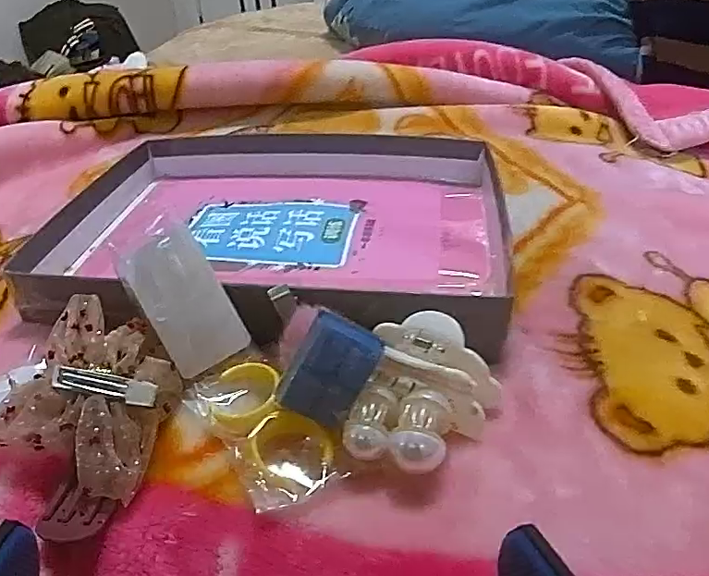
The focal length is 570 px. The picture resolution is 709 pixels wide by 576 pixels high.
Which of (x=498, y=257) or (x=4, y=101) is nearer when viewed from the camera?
(x=498, y=257)

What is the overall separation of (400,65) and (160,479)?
1.745 ft

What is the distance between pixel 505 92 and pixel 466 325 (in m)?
0.429

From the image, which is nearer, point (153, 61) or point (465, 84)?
point (465, 84)

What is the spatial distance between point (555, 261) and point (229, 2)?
3.432 meters

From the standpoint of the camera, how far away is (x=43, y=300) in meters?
0.312

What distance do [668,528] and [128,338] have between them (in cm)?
26.1

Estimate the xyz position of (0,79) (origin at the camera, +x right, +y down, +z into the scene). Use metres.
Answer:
(-1.089, -0.720, 1.479)

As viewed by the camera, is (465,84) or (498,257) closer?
(498,257)

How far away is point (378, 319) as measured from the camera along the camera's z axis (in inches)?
11.23

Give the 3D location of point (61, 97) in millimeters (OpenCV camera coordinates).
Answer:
(-334, -239, 583)

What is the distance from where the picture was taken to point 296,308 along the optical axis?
0.901ft

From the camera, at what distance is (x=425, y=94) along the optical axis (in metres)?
0.609

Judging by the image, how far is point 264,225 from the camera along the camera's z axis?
0.405 meters

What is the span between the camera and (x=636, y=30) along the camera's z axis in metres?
0.653

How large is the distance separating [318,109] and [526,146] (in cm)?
23.9

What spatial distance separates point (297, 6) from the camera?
1.612 m

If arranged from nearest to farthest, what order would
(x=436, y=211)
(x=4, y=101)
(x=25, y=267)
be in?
(x=25, y=267) < (x=436, y=211) < (x=4, y=101)

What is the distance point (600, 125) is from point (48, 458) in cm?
60.0

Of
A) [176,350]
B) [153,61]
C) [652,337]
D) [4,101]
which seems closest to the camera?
[176,350]

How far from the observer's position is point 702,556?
185 mm

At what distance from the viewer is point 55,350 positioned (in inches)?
9.53

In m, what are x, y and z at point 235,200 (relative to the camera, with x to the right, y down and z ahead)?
(-0.096, -0.073, 0.455)
